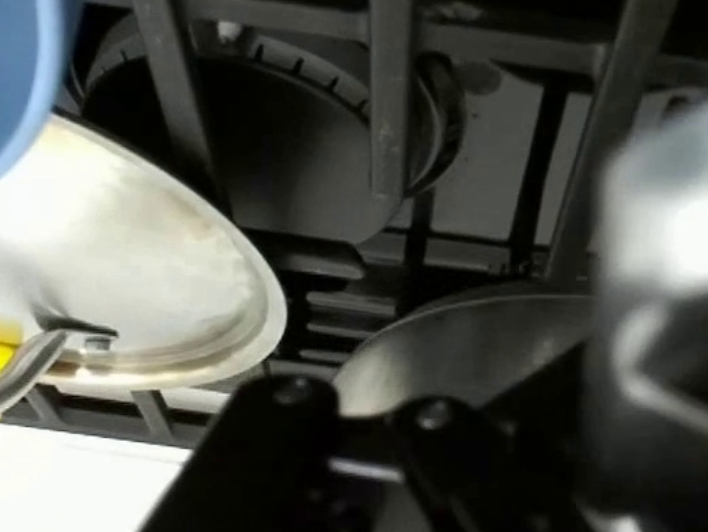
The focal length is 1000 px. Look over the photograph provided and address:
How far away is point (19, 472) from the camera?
562 millimetres

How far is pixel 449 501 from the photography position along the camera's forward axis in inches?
4.13

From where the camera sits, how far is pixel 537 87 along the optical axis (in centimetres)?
24.5

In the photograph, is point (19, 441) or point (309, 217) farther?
point (19, 441)

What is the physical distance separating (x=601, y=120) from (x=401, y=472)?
128mm

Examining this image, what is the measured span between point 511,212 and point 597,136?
6.8cm

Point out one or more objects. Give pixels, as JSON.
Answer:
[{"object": "pot wall", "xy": [459, 348]}]

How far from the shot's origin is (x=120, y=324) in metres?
0.343

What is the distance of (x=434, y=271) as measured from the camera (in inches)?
12.96

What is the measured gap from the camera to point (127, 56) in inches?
10.02

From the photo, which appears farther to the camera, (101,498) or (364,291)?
(101,498)

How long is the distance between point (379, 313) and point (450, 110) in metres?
0.117

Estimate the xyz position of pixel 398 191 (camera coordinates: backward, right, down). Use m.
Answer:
(-0.267, 0.012, -0.020)

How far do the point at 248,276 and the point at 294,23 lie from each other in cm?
11.0

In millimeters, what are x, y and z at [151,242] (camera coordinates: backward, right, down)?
(-301, -59, -7)

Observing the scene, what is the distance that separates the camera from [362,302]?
0.354 metres

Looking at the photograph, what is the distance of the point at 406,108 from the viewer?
0.241 m

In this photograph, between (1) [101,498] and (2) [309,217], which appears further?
(1) [101,498]
